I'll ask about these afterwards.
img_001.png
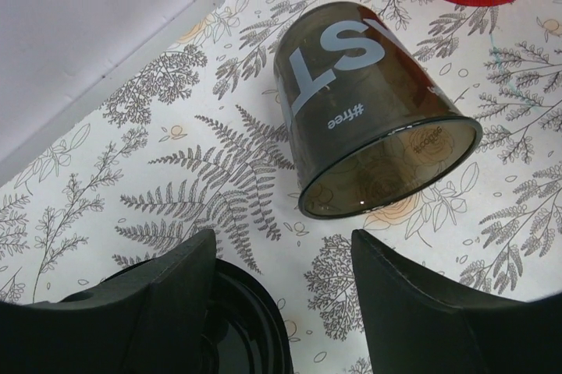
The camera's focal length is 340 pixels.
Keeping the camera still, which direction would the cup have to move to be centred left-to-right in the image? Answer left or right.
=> Left.
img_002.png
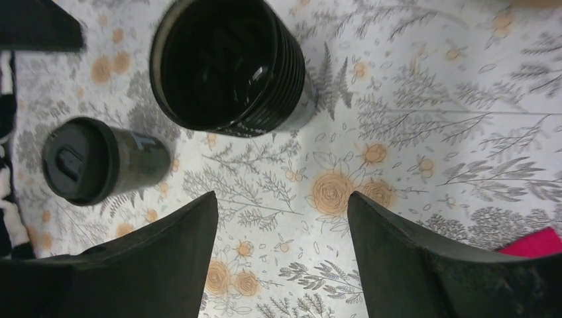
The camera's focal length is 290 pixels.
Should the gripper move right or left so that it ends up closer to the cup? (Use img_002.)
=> Left.
